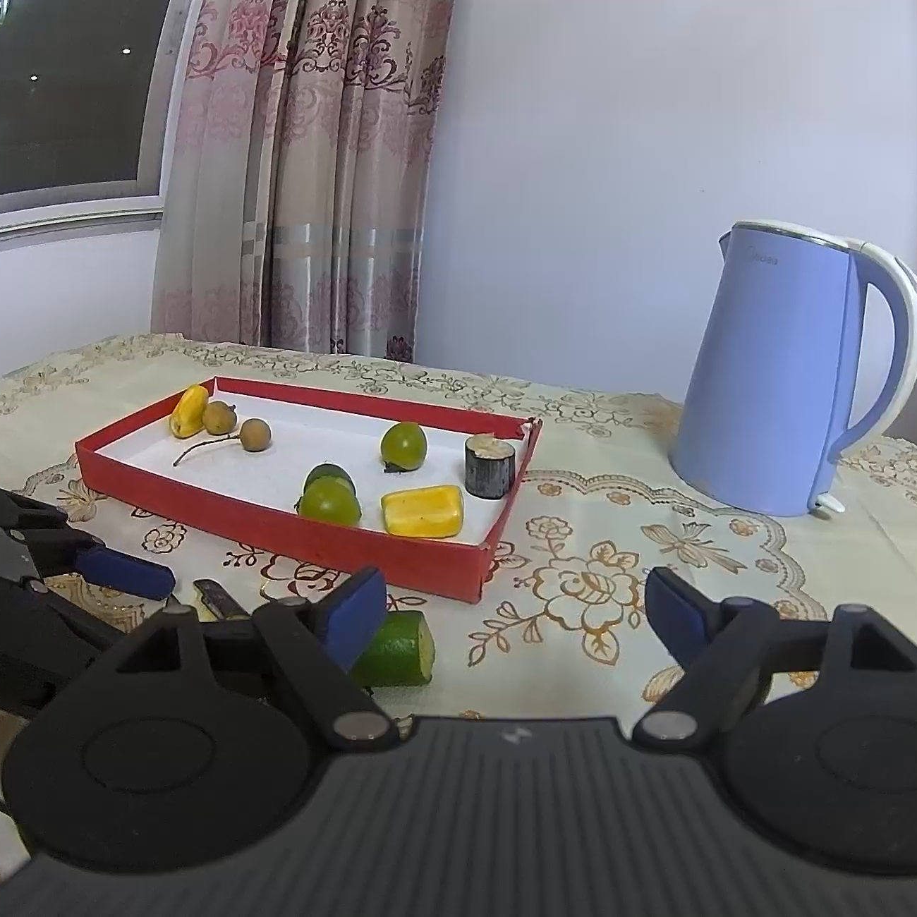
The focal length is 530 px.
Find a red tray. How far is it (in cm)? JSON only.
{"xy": [306, 540], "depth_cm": 26.3}
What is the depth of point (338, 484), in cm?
29.8
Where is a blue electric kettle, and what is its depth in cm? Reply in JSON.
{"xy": [793, 374], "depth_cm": 36.4}
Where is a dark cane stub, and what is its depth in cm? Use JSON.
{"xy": [489, 466], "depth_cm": 35.3}
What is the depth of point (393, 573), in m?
0.262
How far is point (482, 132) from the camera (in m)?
1.168
